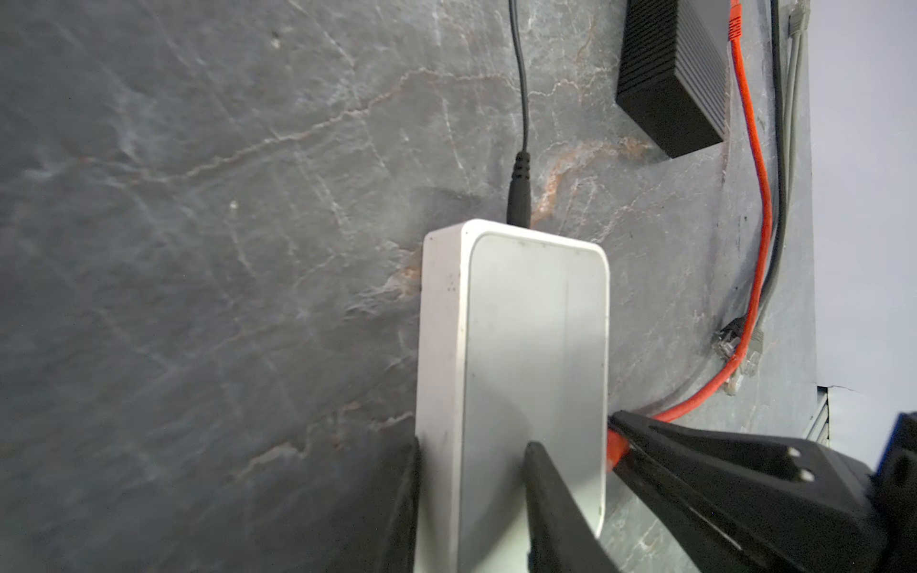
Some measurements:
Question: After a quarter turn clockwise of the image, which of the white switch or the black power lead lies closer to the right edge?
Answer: The black power lead.

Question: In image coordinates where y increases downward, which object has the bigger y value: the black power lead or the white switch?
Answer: The white switch.

